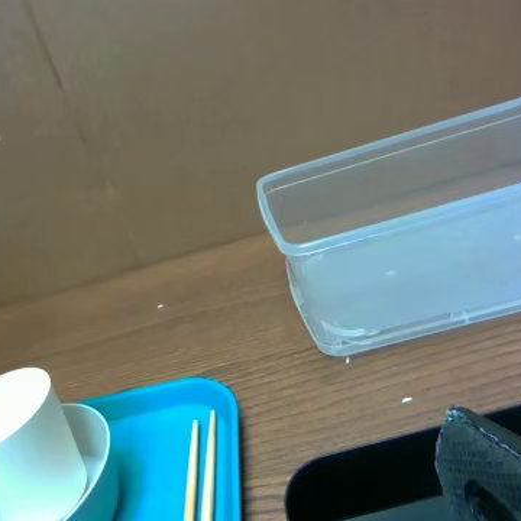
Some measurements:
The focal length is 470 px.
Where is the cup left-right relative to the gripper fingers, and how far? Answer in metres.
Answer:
left by 0.104 metres
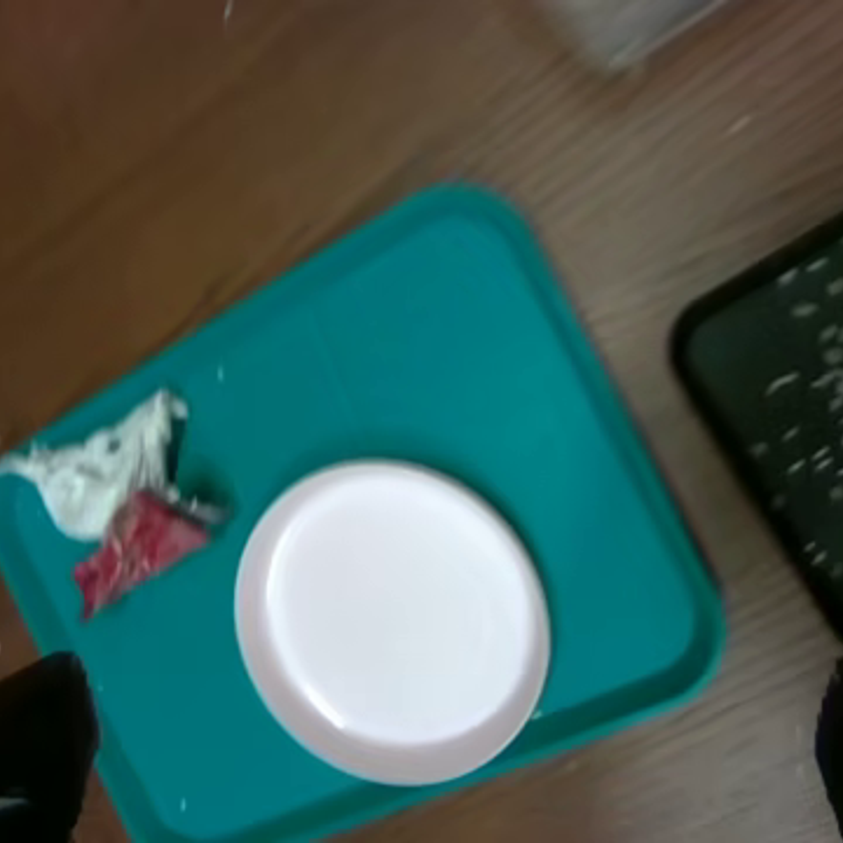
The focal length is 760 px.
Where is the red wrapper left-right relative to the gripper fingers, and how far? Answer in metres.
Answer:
left by 0.183 metres
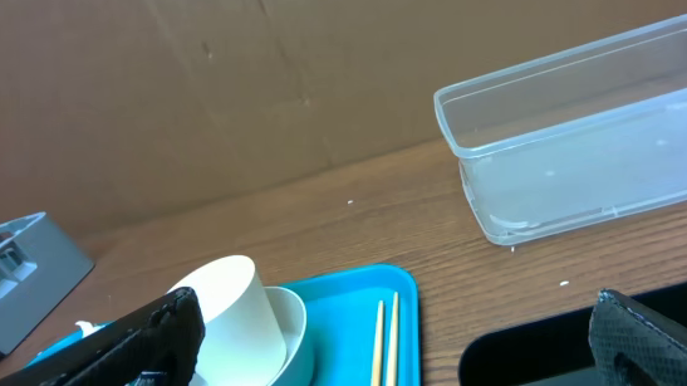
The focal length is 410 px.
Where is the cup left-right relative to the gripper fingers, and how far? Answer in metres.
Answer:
left by 0.105 metres
